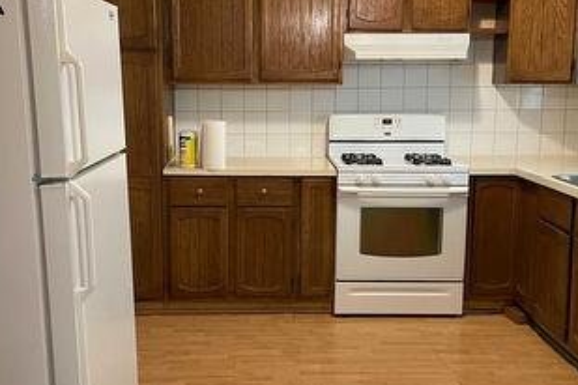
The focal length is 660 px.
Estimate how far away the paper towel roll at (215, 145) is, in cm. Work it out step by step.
Endpoints: (213, 119), (213, 170)
True span ≈ 30.0 cm
Span in the image = 170 − 119 = 51 px
Distance = focal length × true span ÷ span in the image = 660 × 30.0 ÷ 51 = 388.2 cm
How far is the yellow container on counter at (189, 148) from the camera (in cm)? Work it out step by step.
Endpoints: (188, 129), (188, 168)
True span ≈ 23.8 cm
Span in the image = 168 − 129 = 39 px
Distance = focal length × true span ÷ span in the image = 660 × 23.8 ÷ 39 = 402.8 cm
